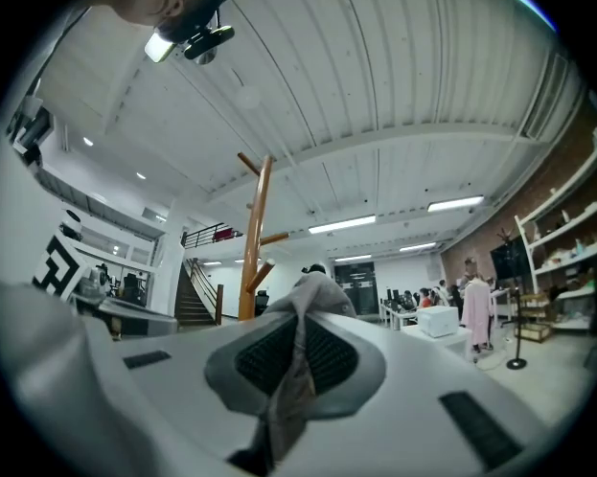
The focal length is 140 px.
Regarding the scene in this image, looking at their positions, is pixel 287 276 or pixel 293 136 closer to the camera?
pixel 293 136

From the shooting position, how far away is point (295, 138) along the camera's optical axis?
1.400 metres

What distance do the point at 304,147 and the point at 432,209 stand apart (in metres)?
2.276

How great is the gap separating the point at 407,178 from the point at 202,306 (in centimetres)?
596.1

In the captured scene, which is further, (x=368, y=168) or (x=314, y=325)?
(x=368, y=168)

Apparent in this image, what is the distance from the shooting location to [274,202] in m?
2.497

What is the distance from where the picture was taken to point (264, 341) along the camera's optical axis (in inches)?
2.82

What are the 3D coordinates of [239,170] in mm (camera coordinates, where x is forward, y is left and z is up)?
(1781, 811, 931)

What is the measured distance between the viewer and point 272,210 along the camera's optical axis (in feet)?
8.942

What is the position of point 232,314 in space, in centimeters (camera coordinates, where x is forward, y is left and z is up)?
(414.6, 213.9, -246.4)

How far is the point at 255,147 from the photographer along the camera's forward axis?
4.825ft

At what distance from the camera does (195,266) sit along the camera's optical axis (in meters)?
4.723

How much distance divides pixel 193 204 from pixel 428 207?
377.1 cm

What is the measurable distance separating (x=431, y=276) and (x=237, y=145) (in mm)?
5777

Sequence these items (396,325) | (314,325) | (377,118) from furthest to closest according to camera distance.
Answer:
1. (396,325)
2. (377,118)
3. (314,325)

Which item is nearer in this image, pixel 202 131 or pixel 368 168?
pixel 202 131

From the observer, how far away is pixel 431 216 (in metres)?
2.619

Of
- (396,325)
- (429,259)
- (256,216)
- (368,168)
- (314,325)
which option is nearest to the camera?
(314,325)

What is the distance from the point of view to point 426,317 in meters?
1.065

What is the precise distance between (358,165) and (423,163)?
96.7 cm

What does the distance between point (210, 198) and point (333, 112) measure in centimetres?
211.8

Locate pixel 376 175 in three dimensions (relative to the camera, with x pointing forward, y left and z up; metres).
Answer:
(1.856, -1.130, 0.916)

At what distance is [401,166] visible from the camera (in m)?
1.623
